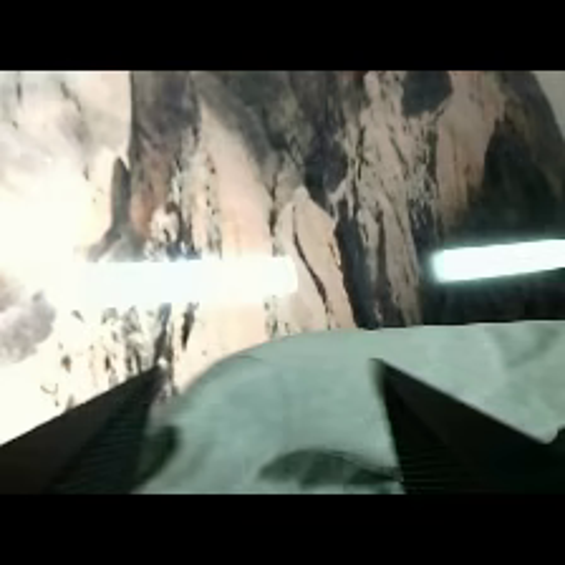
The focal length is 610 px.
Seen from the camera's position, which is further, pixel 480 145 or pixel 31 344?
pixel 480 145

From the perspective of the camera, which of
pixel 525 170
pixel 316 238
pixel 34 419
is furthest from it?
pixel 525 170

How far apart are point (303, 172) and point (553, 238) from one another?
388mm

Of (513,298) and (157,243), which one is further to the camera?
(513,298)

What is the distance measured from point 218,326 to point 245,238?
3.40 inches

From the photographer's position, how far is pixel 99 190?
48.0 centimetres

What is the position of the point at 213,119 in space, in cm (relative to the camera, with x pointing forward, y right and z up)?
(54.8, -4.5, 15.6)

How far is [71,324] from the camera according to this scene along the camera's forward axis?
0.45 m

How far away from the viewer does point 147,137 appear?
510 mm

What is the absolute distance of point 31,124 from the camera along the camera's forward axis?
0.46 m

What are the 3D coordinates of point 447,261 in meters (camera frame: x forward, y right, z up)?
(0.671, 0.204, 0.035)

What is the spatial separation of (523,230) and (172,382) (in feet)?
1.65

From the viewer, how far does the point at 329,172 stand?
611 millimetres

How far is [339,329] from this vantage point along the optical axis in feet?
1.87

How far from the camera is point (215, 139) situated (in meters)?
0.54

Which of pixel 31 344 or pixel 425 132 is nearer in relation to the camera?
pixel 31 344

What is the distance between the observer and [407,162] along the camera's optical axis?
2.253 ft

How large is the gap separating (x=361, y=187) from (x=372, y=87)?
13.3 centimetres

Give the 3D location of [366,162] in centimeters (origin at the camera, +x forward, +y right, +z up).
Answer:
(65.1, 11.1, 13.9)

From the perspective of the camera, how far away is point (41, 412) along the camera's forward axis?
42.7cm

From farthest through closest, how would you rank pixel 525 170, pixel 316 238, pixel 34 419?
pixel 525 170 > pixel 316 238 > pixel 34 419

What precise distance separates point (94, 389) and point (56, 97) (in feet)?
0.76

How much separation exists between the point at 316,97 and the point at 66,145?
0.28 metres
